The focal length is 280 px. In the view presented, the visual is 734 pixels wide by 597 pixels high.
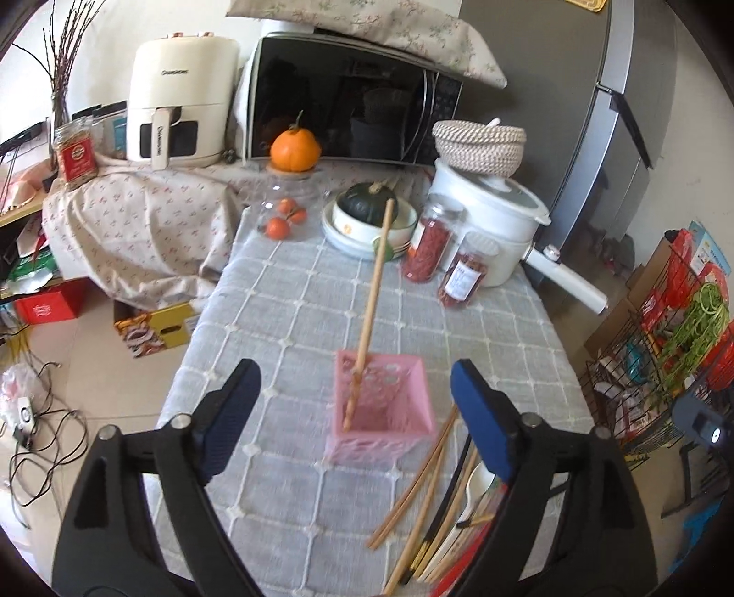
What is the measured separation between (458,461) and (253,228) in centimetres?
49.3

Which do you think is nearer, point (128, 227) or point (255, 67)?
point (255, 67)

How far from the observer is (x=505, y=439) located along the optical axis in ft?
0.210

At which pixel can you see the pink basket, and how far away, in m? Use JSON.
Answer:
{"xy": [380, 404], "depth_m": 0.281}

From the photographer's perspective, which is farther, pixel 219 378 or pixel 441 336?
pixel 441 336

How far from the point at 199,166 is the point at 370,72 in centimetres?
38.5

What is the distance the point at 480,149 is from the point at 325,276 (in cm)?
32.5

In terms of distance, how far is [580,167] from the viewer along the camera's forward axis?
0.432 meters

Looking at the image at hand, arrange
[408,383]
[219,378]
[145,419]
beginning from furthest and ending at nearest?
1. [145,419]
2. [219,378]
3. [408,383]

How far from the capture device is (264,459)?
0.739ft

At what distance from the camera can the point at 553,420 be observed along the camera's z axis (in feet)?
0.980

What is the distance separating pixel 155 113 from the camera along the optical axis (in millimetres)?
320

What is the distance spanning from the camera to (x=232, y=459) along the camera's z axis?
216 mm

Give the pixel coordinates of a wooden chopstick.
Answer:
(371, 298)

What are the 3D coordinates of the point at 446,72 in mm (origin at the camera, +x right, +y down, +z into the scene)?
(200, -470, 455)

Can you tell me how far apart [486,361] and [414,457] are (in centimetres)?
18.8

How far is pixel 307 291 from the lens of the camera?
40.5 cm

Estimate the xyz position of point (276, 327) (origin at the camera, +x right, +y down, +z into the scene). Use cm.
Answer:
(-9.9, 4.9, 34.7)

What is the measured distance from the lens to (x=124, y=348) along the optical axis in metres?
0.553
